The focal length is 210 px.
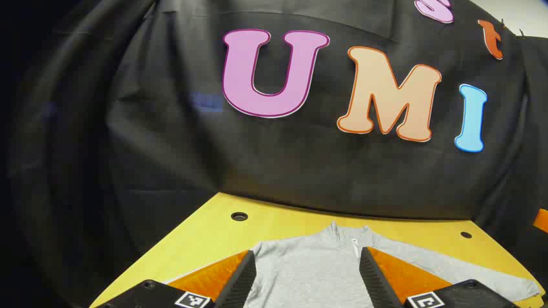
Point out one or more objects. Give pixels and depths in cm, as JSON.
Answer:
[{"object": "yellow table", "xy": [207, 236], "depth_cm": 47.4}, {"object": "grey long-sleeved garment", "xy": [310, 294], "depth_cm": 31.0}]

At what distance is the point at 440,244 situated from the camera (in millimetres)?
434

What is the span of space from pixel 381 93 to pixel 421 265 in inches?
22.15

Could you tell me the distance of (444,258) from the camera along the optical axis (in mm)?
350

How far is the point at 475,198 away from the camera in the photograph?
50.4 cm

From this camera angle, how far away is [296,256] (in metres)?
0.427

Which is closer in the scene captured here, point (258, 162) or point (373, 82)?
point (373, 82)

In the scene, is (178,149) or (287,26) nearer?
(287,26)

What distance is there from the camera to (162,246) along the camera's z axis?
402 mm

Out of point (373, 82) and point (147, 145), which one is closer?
point (373, 82)

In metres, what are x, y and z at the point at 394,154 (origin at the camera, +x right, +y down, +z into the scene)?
(0.371, 0.000, 0.559)

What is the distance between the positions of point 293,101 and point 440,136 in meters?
0.491

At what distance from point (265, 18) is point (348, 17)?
0.257 meters

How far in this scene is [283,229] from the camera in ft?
1.780

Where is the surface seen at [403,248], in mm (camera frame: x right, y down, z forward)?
(345, 296, 426)

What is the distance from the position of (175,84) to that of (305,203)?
0.640m

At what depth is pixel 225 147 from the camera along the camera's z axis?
0.659 meters

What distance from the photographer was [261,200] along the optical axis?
695 mm
